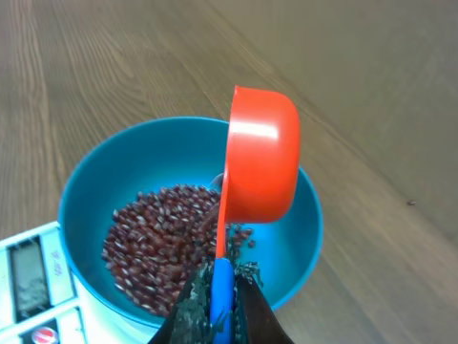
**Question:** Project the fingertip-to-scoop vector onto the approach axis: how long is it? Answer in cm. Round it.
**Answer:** The scoop is 4 cm ahead.

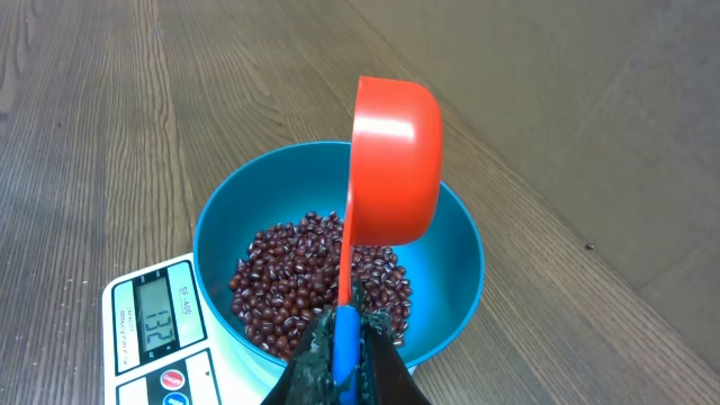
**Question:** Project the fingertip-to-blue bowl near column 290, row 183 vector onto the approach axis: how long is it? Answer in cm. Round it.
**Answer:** The blue bowl is 19 cm ahead.

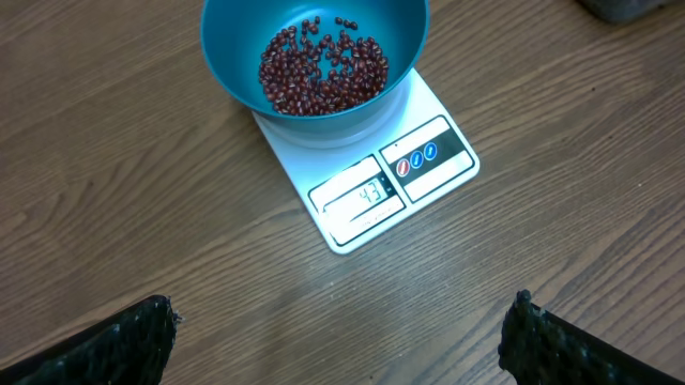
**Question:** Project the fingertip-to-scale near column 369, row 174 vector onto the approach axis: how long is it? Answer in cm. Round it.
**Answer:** The scale is 21 cm ahead.

